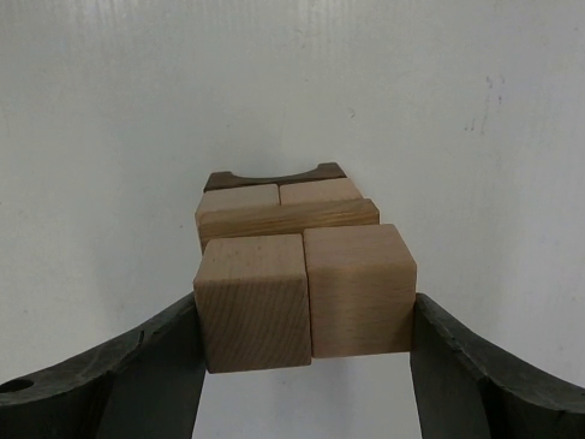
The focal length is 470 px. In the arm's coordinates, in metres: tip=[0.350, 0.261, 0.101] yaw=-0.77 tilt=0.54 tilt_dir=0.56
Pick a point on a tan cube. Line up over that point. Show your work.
Tan cube: at (360, 267)
Going straight down, the gripper lands at: (310, 302)
Offset right in the image ≈ 0.012 m
Offset up in the image ≈ 0.019 m
Image right, in the arm's axes = (cos(yaw), sin(yaw)) = (cos(-0.77), sin(-0.77)) = (0.718, -0.696)
Image up, in the arm's axes = (-sin(yaw), cos(yaw)) = (0.696, 0.718)
Move = offset right × image right + offset up × image up = 0.012 × (0.718, -0.696) + 0.019 × (0.696, 0.718) = (0.022, 0.005) m
Target = tip + move = (0.350, 0.261) + (0.022, 0.005) = (0.372, 0.266) m
Distance to move = √(0.022² + 0.005²) = 0.023 m
Lined up before moving (within 0.02 m)? 0.023 ≥ 0.02, so no
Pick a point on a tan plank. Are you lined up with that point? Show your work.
Tan plank: at (288, 219)
Going straight down, the gripper lands at: (310, 302)
Offset right in the image ≈ -0.005 m
Offset up in the image ≈ 0.022 m
Image right, in the arm's axes = (cos(yaw), sin(yaw)) = (cos(-0.77), sin(-0.77)) = (0.718, -0.696)
Image up, in the arm's axes = (-sin(yaw), cos(yaw)) = (0.696, 0.718)
Move = offset right × image right + offset up × image up = -0.005 × (0.718, -0.696) + 0.022 × (0.696, 0.718) = (0.012, 0.019) m
Target = tip + move = (0.350, 0.261) + (0.012, 0.019) = (0.362, 0.280) m
Distance to move = √(0.012² + 0.019²) = 0.022 m
Lined up (within 0.02 m)? 0.022 ≥ 0.02, so no
